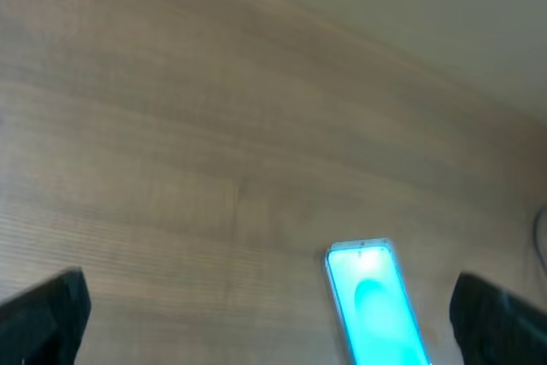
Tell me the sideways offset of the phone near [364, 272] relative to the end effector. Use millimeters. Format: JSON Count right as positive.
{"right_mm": 71}
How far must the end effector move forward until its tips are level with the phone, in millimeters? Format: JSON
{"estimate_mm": 161}
